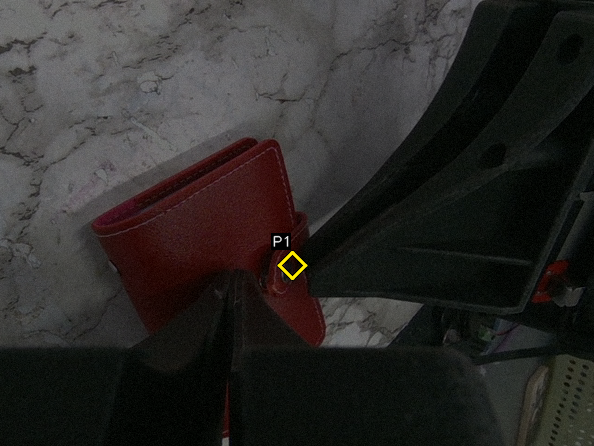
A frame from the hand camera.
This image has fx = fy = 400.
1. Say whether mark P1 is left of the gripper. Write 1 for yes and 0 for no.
0
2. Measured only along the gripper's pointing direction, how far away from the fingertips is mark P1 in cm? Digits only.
1.5
